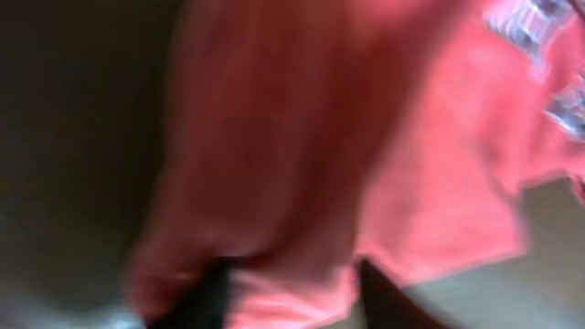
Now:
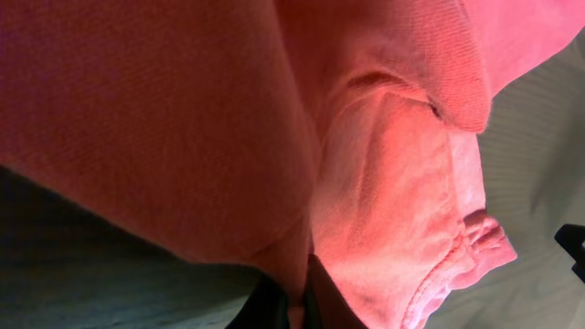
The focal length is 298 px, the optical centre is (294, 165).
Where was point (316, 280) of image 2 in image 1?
on the gripper
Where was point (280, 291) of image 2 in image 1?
on the gripper
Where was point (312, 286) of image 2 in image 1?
on the gripper
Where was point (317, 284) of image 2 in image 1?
on the gripper
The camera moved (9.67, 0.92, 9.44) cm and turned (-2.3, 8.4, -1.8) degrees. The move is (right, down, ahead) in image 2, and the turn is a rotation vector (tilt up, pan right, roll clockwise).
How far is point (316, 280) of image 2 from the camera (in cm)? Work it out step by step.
In image 1: it moves with the camera, so can't triangulate
Estimated depth ≈ 7.3 cm
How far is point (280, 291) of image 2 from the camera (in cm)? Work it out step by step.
In image 1: it moves with the camera, so can't triangulate
Estimated depth ≈ 7.0 cm
